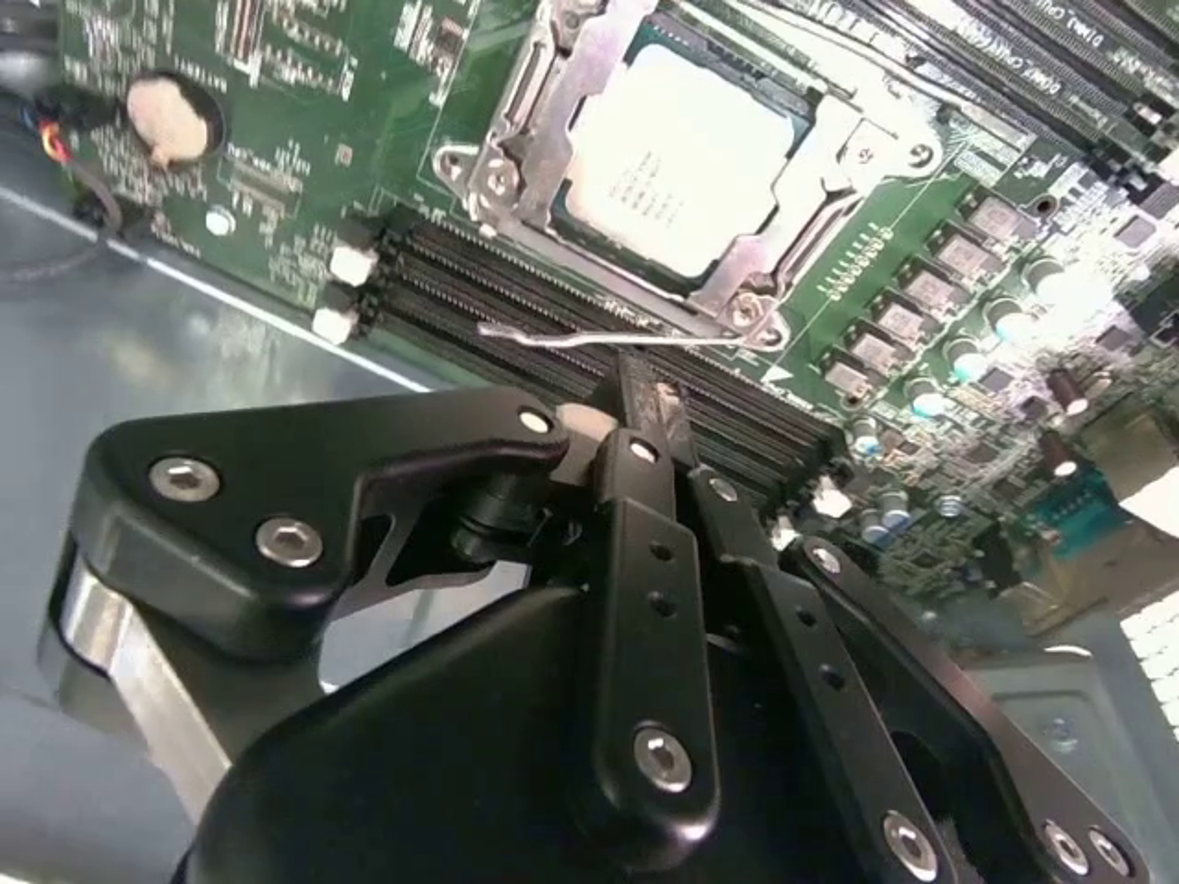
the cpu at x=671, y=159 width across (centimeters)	4.8
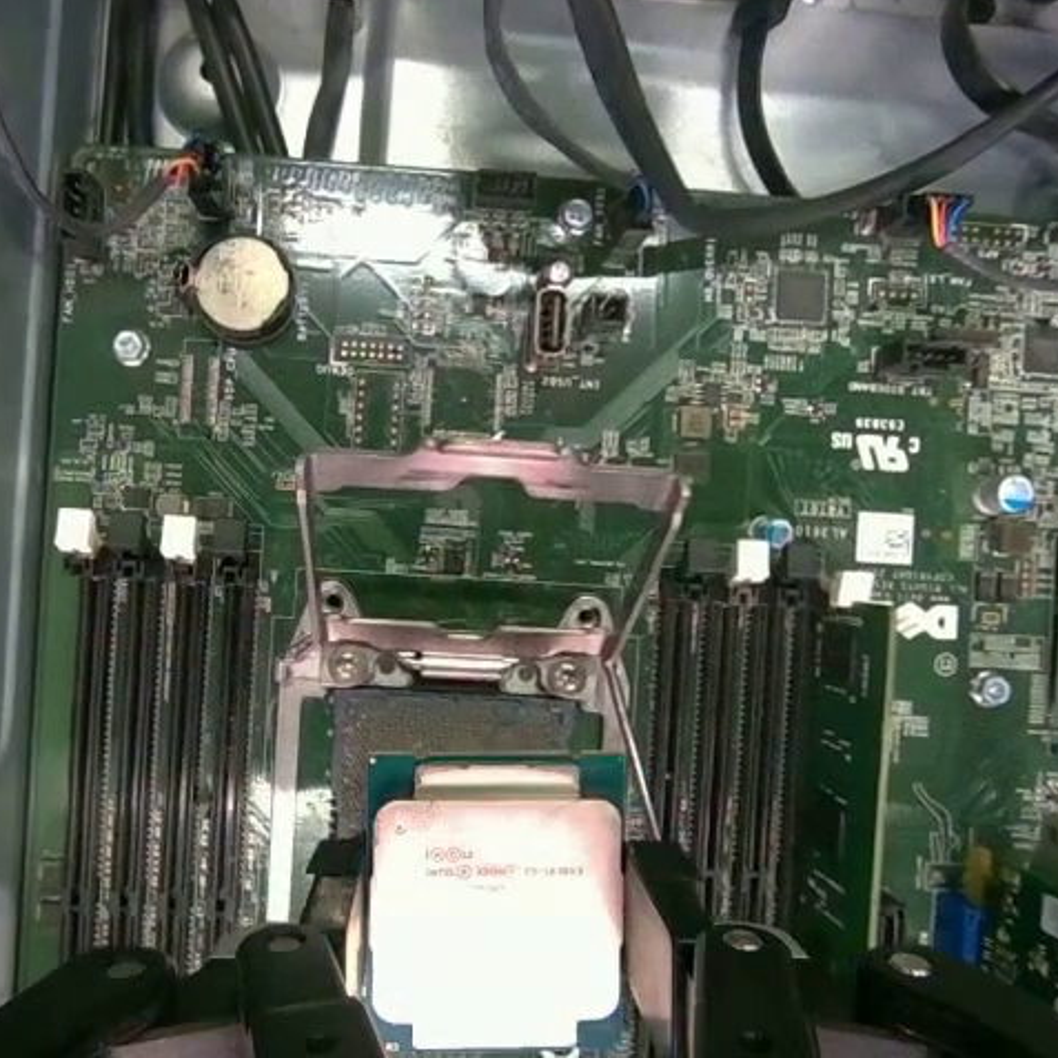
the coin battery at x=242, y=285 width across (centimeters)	2.2
